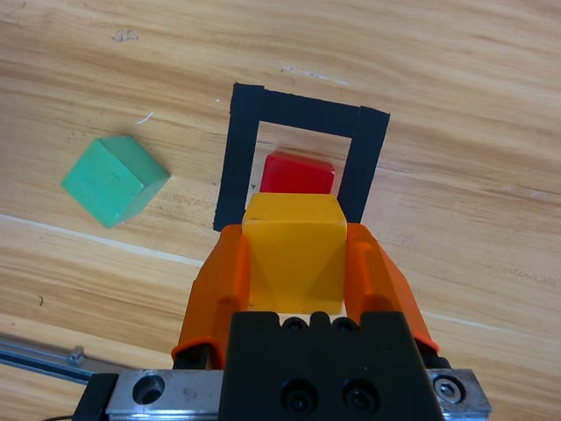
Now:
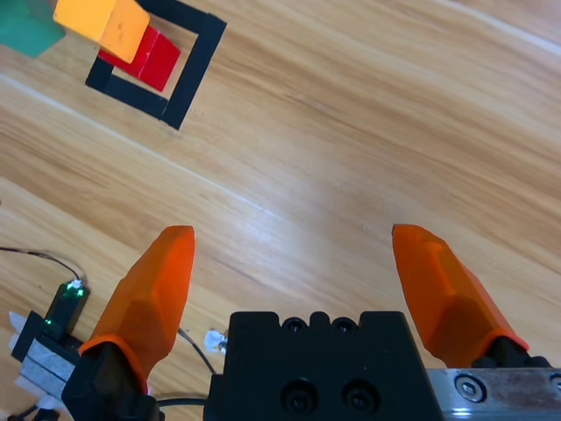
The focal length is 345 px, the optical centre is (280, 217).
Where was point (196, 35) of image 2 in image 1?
[349, 139]
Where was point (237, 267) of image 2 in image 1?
hidden
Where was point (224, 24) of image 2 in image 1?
[387, 116]
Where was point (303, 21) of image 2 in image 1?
[500, 88]
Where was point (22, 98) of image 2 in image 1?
[139, 261]
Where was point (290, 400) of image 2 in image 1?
on the gripper
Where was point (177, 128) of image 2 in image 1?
hidden
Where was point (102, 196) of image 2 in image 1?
hidden
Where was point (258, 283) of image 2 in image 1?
hidden
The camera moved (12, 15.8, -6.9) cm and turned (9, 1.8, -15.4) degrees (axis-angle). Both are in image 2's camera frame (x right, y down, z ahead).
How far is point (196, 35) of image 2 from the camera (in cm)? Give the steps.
Match in image 1: (349, 139)
Lens distortion: small
Without the rotation = (349, 139) rotated by (-9, -1.8, 15.4) degrees = (347, 213)
Shift in y = 213 - 35 = 178 px
Pixels from centre = 213 - 217 = -4 px
Depth = (focal length * move down - pixels from centre * move ahead) / shift = (345 * 15.8 - (-4) * (-6.9)) / 178 = (5451 - 27.6) / 178 = 5423.4 / 178 = 30.5 cm
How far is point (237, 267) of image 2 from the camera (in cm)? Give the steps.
Match in image 1: hidden, so can't triangulate
Estimated depth ~ 31.4 cm
